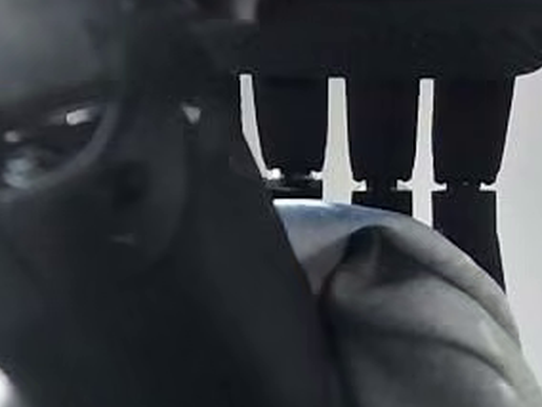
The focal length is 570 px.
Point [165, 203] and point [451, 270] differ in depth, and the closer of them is point [165, 203].
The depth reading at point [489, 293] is 0.08 m.
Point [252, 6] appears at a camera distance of 0.06 m.
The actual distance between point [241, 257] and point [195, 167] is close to 0.01 m.
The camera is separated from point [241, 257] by 0.06 m.
